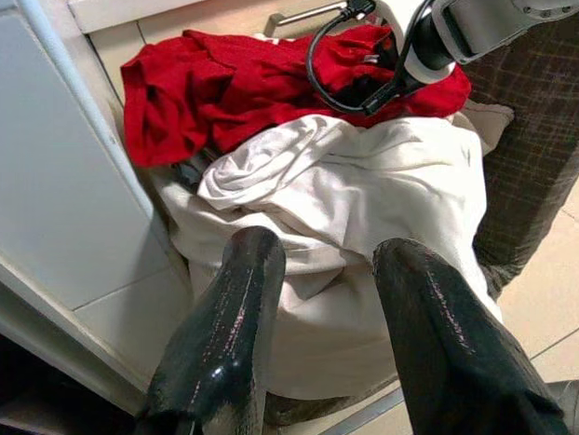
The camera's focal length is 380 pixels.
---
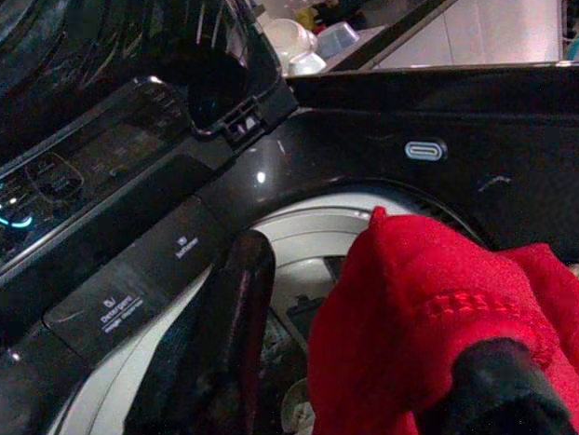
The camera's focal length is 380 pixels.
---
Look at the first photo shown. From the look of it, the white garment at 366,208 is 32.0 centimeters from the camera.
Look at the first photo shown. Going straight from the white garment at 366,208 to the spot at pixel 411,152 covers 8.3 centimeters.
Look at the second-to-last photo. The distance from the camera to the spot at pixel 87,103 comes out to 28.7 centimeters.
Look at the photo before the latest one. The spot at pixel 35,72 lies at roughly 25.5 centimeters from the camera.
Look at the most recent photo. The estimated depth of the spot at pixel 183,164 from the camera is 37.7 centimeters.
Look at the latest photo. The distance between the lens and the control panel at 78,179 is 33.0 centimeters.
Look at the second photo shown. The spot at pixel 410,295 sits 7.0 centimeters from the camera.
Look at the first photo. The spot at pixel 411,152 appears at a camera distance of 35.7 centimeters.
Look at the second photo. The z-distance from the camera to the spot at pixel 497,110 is 27.9 centimeters.
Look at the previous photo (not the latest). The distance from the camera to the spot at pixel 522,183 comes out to 50.3 centimeters.
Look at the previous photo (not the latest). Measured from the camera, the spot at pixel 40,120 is 27.5 centimeters away.
